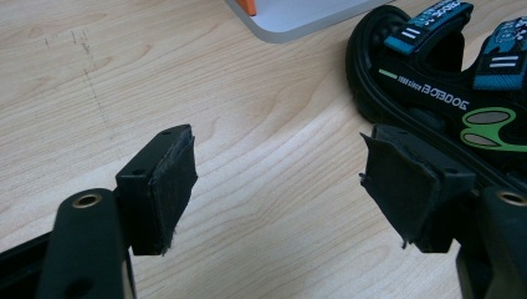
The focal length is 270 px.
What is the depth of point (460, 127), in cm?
16.3
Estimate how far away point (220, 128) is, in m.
0.195
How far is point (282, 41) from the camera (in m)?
0.243
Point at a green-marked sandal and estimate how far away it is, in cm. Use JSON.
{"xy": [460, 107], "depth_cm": 15.8}
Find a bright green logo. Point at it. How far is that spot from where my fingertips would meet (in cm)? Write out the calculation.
Where the fingertips would meet: pixel (275, 137), depth ~ 10.8 cm
Bright green logo: pixel (485, 121), depth ~ 15.2 cm
Forward = object depth - fingertip depth = 15.2 - 10.8 = 4.4 cm
Right of the fingertips ~ 12.1 cm
Down from the fingertips ~ -1.1 cm
Straight-line distance = sqrt(forward**2 + right**2 + down**2) = sqrt(4.4**2 + 12.1**2 + (-1.1)**2) = 12.9 cm
